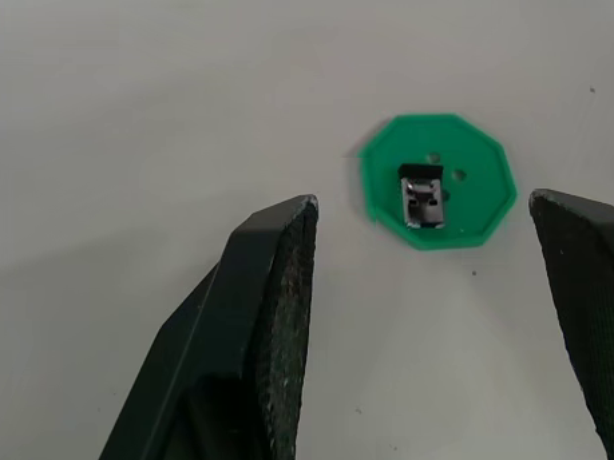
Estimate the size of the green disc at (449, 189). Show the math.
True size ≈ 4.7 cm
Opposite edges: (373, 138), (498, 223)
Size in pixels = sqrt((498 - 373)^2 + (223 - 138)^2) = 151 px
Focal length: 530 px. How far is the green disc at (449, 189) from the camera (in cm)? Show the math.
Depth = focal length * true size / size in pixels = 530 * 4.7 / 151 = 16.5 cm
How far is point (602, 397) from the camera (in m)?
0.073
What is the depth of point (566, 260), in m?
0.086
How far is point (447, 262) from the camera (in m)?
0.150
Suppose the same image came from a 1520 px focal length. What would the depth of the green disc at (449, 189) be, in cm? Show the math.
Depth = focal length * true size / size in pixels = 1520 * 4.7 / 151 = 47.3 cm
